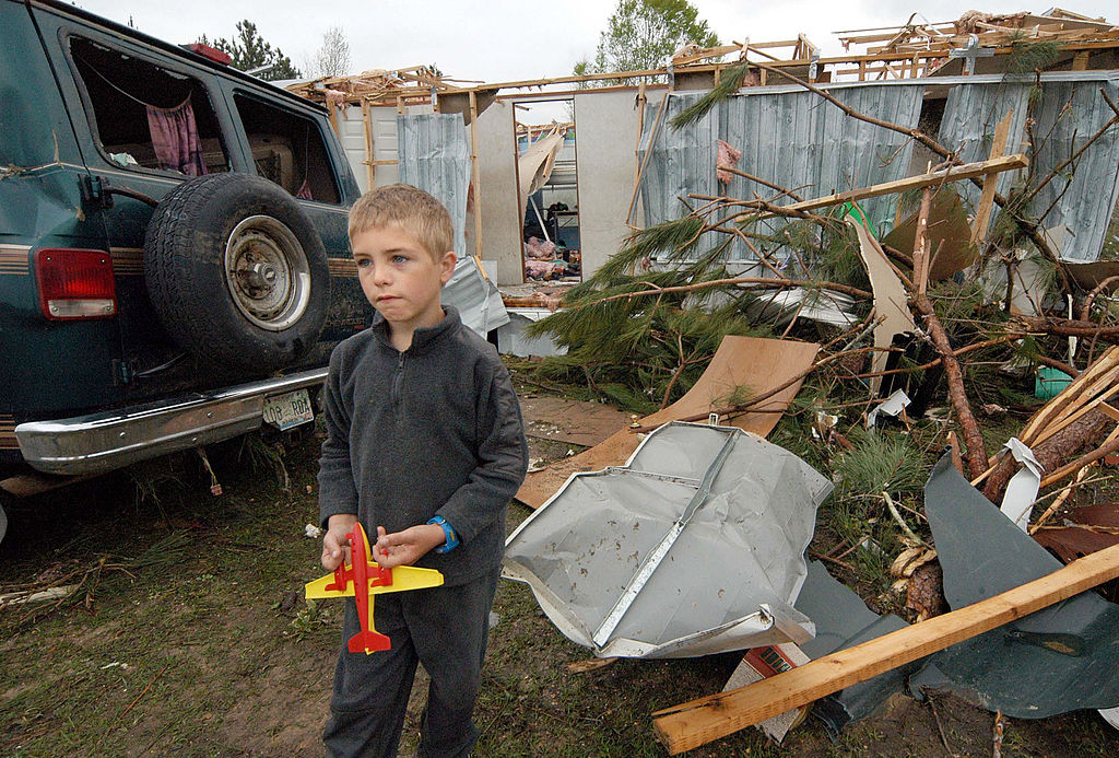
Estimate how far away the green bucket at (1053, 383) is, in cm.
394.2
